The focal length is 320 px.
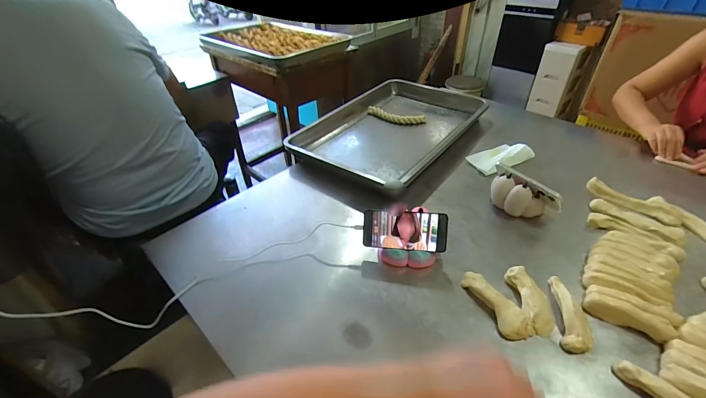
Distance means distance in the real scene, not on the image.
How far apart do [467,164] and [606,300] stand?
1.526 feet

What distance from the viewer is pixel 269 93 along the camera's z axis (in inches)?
52.23

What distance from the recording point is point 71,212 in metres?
0.842

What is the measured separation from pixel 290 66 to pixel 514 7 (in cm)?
167.4

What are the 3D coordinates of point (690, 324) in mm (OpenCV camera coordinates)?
(512, 190, 492)

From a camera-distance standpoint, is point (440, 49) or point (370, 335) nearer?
point (370, 335)

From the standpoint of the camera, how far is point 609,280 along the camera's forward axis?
0.555m

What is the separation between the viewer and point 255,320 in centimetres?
55.5

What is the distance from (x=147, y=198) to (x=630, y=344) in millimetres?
1086

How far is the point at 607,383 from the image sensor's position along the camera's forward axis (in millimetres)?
464

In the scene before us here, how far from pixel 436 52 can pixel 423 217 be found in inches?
93.50

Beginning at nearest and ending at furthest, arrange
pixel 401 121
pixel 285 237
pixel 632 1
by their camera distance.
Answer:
pixel 285 237 → pixel 401 121 → pixel 632 1

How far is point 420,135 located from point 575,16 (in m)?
1.686

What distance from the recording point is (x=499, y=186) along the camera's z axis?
0.749 meters

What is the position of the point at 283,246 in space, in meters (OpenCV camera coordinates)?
(-0.145, 0.100, 0.680)

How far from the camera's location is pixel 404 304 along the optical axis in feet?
1.903

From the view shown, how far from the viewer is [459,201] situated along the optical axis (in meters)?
0.804

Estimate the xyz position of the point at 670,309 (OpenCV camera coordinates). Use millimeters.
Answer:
(491, 170, 502)

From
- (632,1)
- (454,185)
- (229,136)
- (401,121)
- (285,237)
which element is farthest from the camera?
(632,1)

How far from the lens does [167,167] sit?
35.43 inches

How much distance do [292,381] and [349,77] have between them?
1302mm

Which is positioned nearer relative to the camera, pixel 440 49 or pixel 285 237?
pixel 285 237

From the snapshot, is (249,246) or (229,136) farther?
(229,136)
